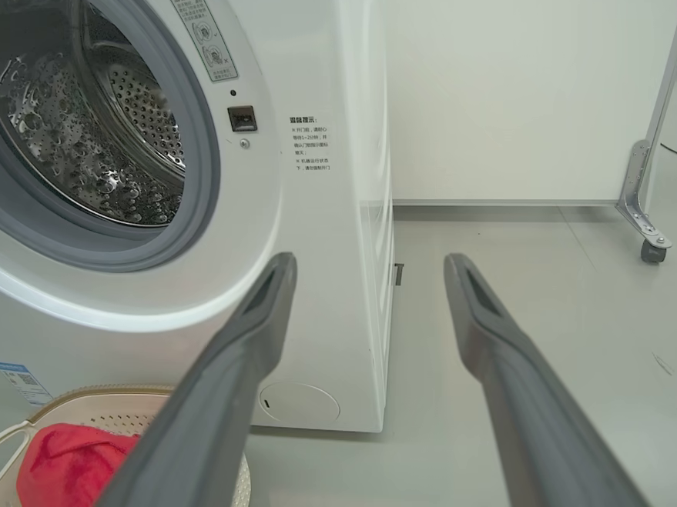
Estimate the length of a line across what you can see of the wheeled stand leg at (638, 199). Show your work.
Actual size ≈ 25.6 cm
Edges: (630, 156), (651, 263)
Size in the image = sqrt((651 - 630)^2 + (263 - 156)^2) = 109 px
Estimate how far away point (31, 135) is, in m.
0.576
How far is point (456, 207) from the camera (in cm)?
114.5
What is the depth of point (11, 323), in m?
0.487
